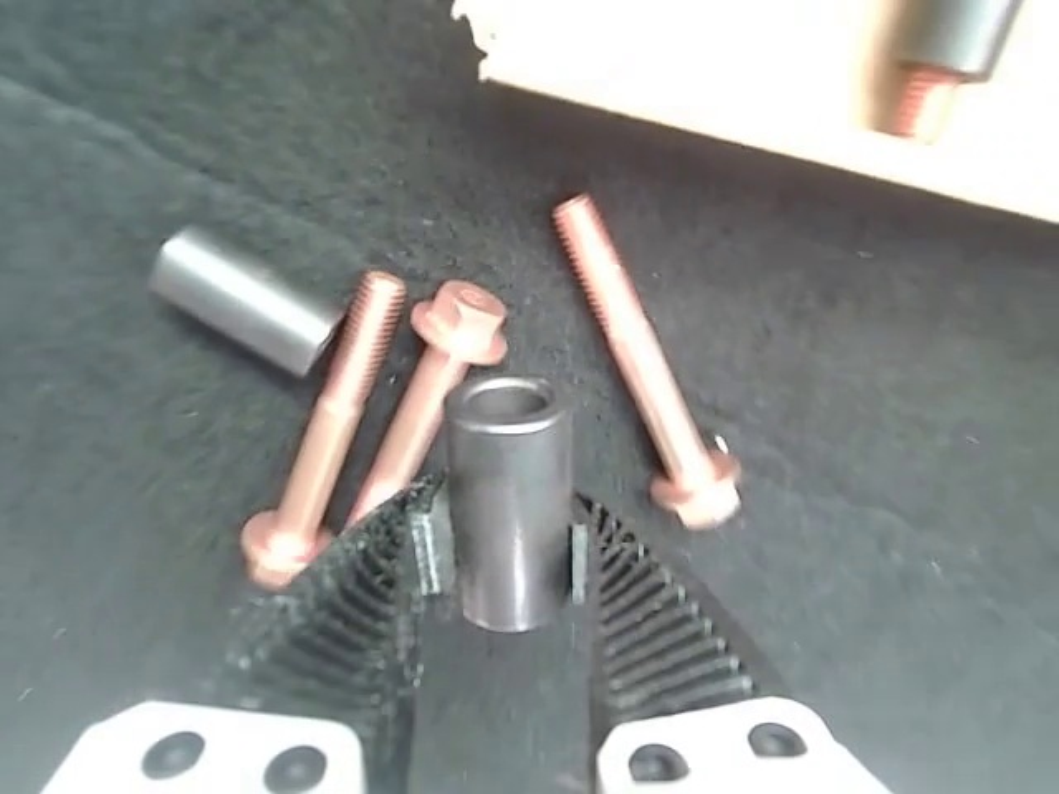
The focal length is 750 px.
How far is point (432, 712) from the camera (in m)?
0.211
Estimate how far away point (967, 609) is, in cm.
19.5
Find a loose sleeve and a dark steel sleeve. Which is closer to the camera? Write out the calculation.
Loose sleeve: pixel (240, 298), depth ≈ 15.3 cm
Dark steel sleeve: pixel (505, 498), depth ≈ 11.8 cm
Compare the depths: 11.8 < 15.3
Answer: dark steel sleeve
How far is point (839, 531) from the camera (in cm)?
18.8
